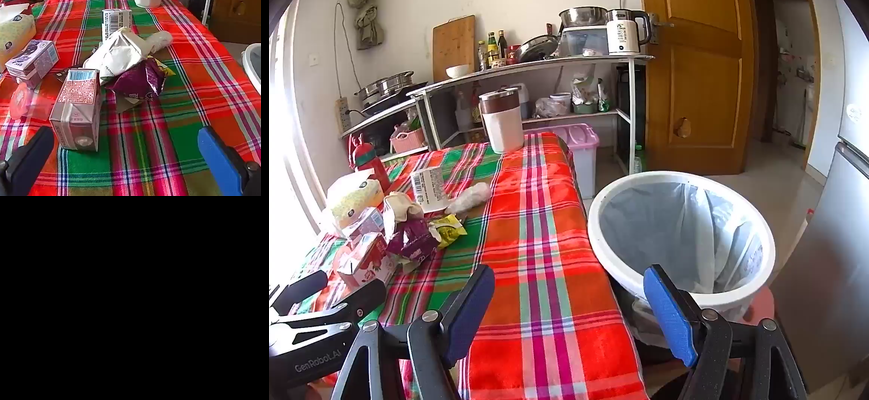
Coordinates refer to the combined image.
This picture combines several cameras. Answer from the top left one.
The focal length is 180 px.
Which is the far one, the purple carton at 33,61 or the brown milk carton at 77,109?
purple carton
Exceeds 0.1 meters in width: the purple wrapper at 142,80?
no
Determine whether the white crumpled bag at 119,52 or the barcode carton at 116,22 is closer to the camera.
white crumpled bag
